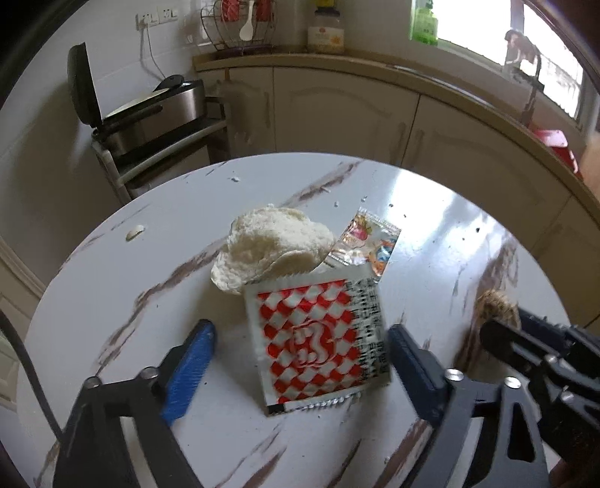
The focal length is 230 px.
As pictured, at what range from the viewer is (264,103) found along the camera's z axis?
0.675 meters

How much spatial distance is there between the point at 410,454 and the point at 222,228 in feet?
0.756

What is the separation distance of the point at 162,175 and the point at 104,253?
2.015 ft

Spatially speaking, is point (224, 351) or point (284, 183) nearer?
point (224, 351)

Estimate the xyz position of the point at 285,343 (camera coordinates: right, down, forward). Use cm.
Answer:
(-0.8, 4.5, 12.8)

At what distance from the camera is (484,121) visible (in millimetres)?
344

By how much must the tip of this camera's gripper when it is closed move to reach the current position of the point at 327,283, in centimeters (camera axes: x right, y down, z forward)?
(1.6, -2.2, 0.4)

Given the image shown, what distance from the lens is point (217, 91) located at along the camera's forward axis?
748mm

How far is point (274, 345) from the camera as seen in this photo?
0.128m

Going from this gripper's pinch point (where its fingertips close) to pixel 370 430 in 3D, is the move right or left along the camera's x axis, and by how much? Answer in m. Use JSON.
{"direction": "right", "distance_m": 0.043}

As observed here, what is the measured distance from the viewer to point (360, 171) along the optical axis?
0.923ft

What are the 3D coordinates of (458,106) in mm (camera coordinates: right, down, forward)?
(340, -328, 362)

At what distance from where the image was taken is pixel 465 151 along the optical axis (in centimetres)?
42.2

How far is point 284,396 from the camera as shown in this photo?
124 mm

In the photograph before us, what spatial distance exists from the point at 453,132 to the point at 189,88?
745 millimetres

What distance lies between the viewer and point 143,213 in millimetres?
229

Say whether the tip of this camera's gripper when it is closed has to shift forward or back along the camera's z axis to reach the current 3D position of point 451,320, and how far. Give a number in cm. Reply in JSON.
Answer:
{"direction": "forward", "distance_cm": 3.0}

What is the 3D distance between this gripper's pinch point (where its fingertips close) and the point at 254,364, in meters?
0.043

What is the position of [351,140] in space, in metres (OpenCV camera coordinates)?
(0.140, -0.324, 0.602)

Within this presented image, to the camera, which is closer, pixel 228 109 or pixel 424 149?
pixel 424 149

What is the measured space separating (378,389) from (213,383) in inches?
3.99

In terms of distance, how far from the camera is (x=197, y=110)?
641 mm

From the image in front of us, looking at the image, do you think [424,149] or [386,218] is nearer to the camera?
[386,218]

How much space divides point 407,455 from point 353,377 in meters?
0.068

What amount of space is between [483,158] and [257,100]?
691 millimetres

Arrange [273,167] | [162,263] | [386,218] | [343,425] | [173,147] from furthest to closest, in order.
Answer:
[173,147] → [273,167] → [386,218] → [162,263] → [343,425]

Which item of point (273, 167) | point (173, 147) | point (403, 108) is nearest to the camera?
point (273, 167)
